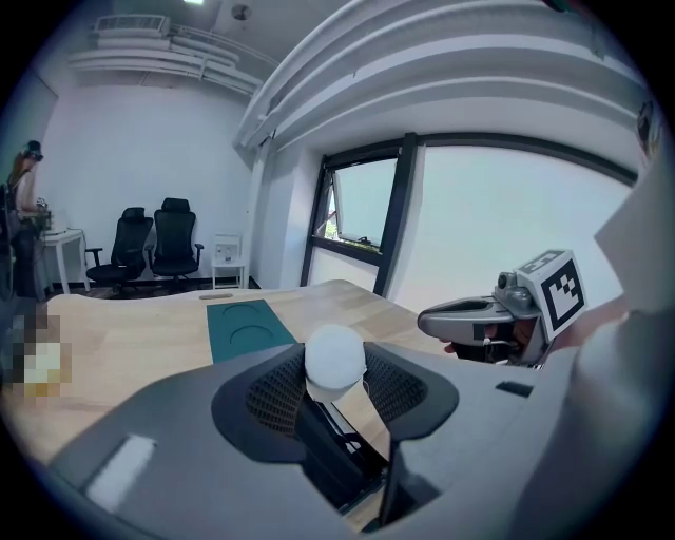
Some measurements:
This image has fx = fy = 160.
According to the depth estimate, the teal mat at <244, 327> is 28.6 cm from the camera.
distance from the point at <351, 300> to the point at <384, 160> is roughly 115.6 cm
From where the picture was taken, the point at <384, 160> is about 113.2 cm away.
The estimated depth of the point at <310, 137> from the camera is 123.3 cm.
